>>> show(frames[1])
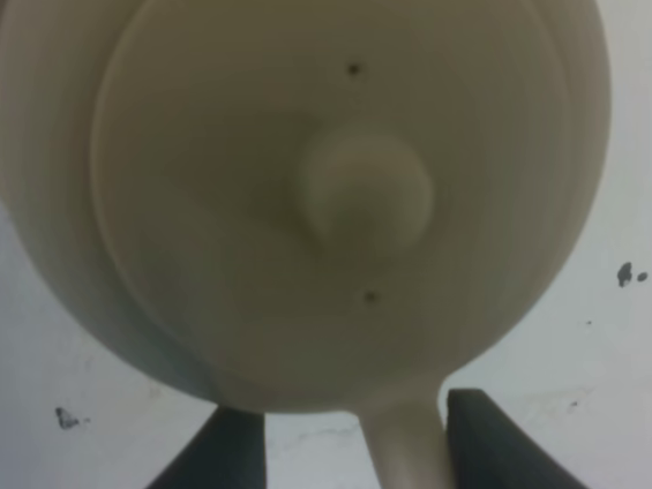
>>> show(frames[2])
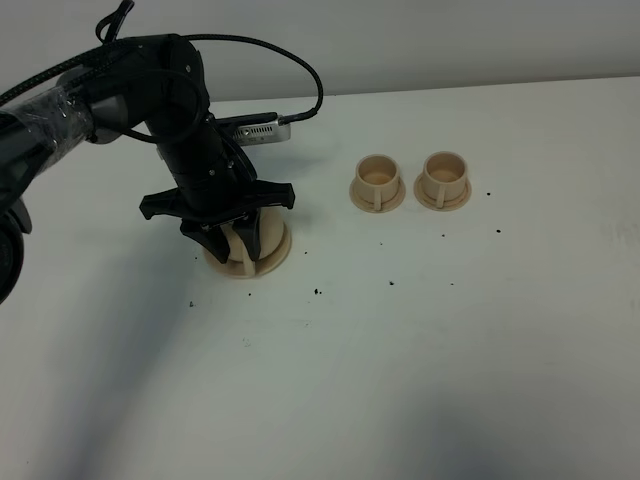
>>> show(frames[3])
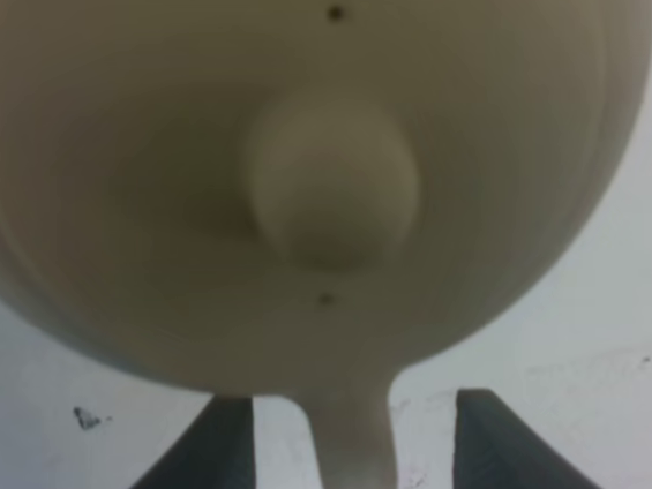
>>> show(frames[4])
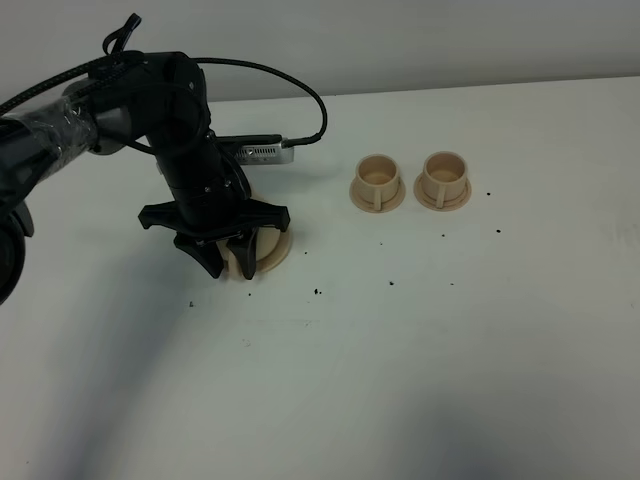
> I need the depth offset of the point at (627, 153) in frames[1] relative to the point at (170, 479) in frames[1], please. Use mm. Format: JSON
{"estimate_mm": 78}
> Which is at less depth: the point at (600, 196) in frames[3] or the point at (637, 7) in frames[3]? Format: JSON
{"estimate": "point at (637, 7) in frames[3]"}
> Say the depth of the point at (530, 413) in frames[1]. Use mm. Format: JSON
{"estimate_mm": 204}
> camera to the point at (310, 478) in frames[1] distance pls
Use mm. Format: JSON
{"estimate_mm": 202}
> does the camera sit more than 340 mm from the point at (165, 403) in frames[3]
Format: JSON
{"estimate": false}
